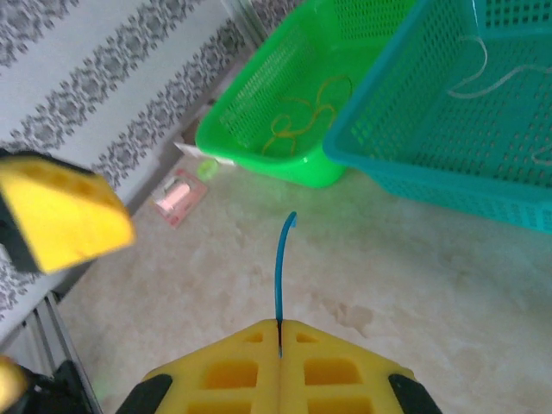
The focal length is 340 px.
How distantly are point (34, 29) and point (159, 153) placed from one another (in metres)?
0.301

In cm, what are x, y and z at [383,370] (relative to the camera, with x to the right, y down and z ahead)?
(2.1, 3.1, 6.5)

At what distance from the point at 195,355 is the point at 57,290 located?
77.7 cm

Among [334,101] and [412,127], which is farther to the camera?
[334,101]

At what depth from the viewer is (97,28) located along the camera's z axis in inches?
24.15

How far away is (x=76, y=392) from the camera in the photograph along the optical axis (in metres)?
0.464

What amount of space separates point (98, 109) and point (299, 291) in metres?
0.538

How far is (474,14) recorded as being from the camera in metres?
0.454

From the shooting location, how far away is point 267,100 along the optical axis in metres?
0.600

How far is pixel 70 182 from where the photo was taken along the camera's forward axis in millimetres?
155

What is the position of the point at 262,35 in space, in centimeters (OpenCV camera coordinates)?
(-3.3, -41.9, 80.9)

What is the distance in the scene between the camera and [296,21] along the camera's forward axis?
0.602 m

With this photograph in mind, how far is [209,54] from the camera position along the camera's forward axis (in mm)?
770

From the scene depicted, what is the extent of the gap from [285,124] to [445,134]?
0.864 ft

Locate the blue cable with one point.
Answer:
[278, 267]

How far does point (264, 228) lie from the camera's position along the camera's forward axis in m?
0.483

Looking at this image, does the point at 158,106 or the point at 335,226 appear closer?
the point at 335,226

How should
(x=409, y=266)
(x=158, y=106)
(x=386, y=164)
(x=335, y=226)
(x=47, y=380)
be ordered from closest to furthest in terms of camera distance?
(x=386, y=164)
(x=409, y=266)
(x=335, y=226)
(x=47, y=380)
(x=158, y=106)
